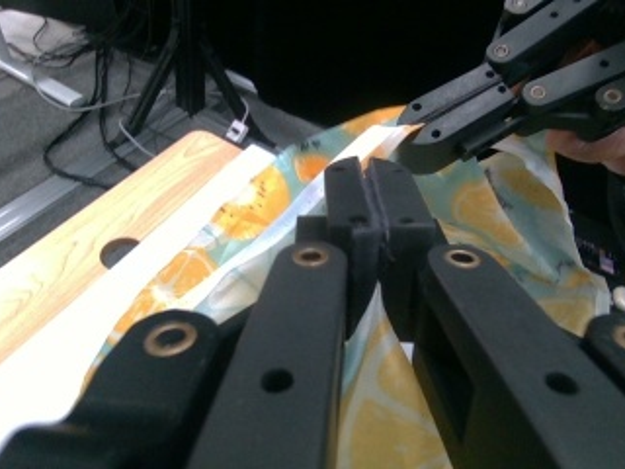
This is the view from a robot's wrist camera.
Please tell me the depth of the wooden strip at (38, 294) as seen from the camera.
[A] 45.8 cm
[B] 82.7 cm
A
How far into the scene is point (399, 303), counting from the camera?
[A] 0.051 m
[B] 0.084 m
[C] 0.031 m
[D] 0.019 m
B
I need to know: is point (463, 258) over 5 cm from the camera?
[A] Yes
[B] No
A
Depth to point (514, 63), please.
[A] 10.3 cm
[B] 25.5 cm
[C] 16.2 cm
C
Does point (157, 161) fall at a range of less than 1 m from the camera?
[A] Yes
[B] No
A
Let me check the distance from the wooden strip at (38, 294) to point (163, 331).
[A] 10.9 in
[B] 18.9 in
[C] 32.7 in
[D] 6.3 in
B
